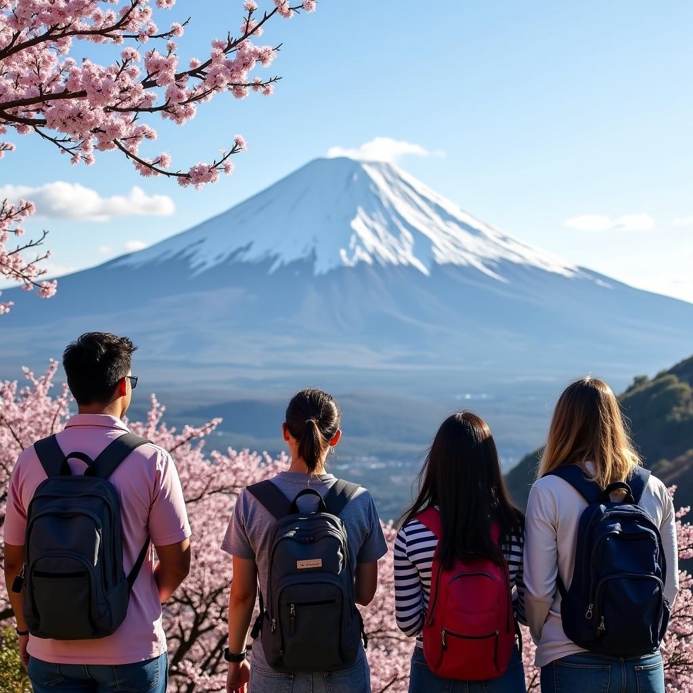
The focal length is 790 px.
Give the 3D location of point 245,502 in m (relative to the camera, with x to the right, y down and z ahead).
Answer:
(-0.31, 0.48, 2.43)

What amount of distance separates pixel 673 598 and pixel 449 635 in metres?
0.75

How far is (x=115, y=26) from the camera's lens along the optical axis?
3.31 metres

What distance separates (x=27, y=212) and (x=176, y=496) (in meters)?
3.78

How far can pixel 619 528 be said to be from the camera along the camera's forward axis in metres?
2.23

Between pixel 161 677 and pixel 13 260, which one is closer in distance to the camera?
pixel 161 677

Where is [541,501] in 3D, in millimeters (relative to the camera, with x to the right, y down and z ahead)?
(579, 459, 2332)

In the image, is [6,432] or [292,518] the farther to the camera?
[6,432]

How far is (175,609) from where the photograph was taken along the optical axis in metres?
8.48

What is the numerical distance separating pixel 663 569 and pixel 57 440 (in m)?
1.82

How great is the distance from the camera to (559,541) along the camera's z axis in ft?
7.64

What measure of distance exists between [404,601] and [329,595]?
29cm

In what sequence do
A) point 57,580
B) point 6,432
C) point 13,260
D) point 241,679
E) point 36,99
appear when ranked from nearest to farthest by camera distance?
point 57,580 < point 241,679 < point 36,99 < point 13,260 < point 6,432

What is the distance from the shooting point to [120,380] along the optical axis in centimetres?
238

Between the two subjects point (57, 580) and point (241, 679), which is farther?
point (241, 679)

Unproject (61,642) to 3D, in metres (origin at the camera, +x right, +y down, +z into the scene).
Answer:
(-0.81, 0.84, 2.23)

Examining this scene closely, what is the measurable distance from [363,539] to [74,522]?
2.81ft

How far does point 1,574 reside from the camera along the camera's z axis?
6.36 metres

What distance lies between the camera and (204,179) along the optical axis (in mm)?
4098

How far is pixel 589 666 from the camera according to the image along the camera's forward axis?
2279 mm

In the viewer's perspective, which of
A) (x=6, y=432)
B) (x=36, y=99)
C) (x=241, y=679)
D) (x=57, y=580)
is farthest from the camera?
(x=6, y=432)

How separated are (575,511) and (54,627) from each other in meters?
1.50

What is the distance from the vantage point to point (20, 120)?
3.31 m
